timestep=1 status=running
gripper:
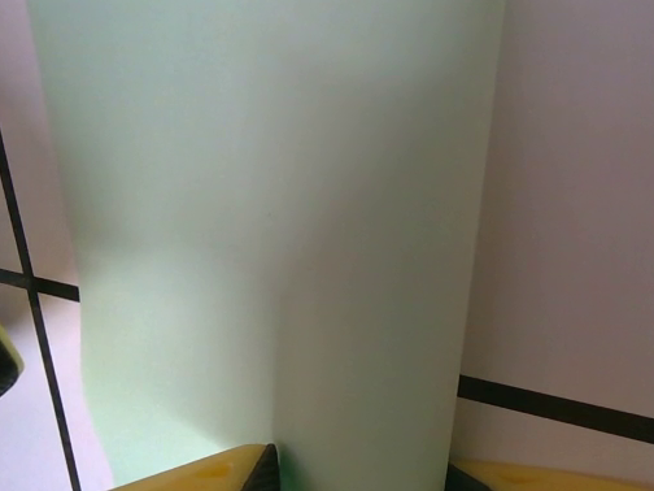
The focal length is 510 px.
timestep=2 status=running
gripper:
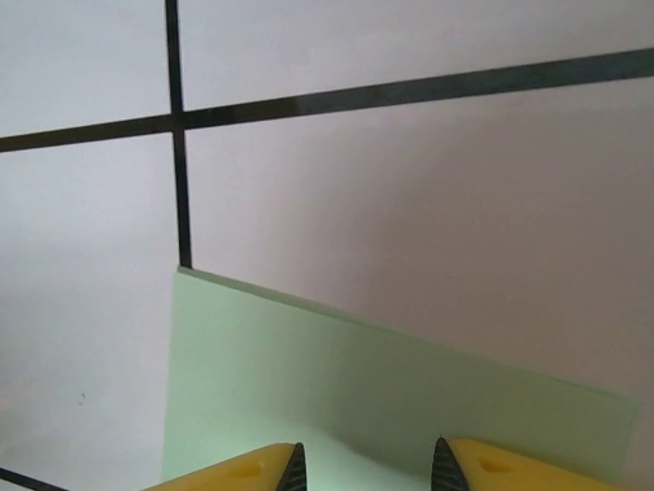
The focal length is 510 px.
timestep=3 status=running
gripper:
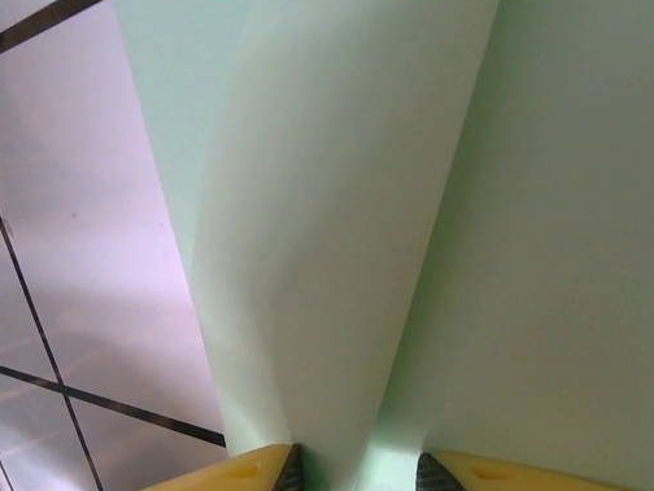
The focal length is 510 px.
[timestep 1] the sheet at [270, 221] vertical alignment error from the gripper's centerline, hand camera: Up: 4.7 centimetres
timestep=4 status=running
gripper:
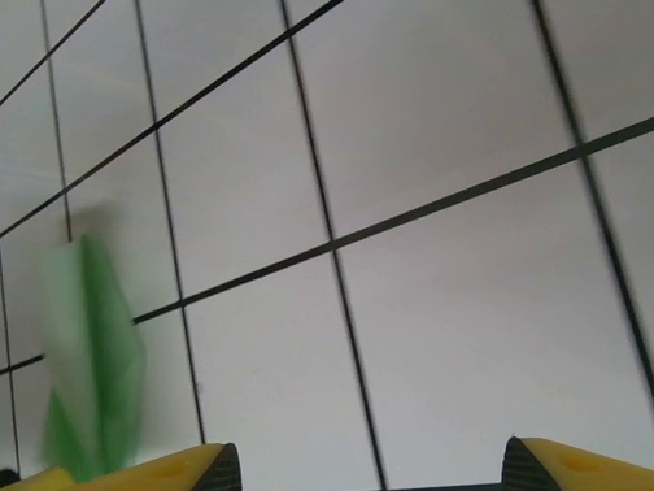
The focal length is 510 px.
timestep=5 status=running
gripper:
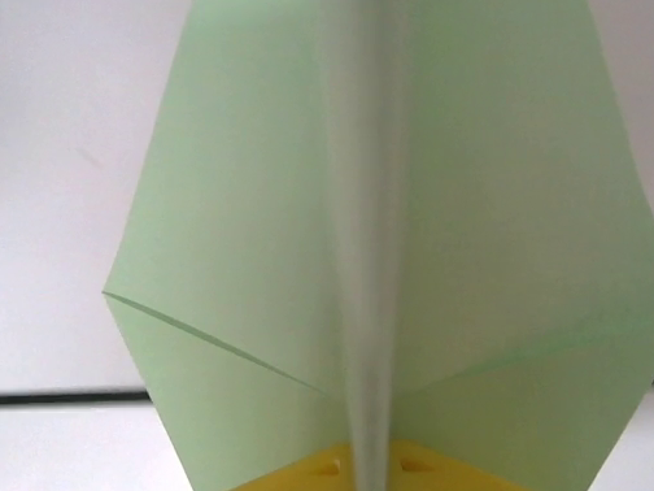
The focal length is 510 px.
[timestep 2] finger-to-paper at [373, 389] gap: 1.4 centimetres
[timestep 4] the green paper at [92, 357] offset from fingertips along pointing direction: 17.3 centimetres
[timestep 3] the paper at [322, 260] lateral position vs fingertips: Left: 0.8 centimetres
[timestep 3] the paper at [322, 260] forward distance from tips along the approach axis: 1.0 centimetres
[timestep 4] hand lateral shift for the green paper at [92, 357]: Left: 15.6 centimetres
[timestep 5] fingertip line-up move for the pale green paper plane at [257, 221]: Left: 2.5 centimetres, up: 3.3 centimetres
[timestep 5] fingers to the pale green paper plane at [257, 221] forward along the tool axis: 3.9 centimetres
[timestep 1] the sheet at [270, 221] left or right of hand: Left
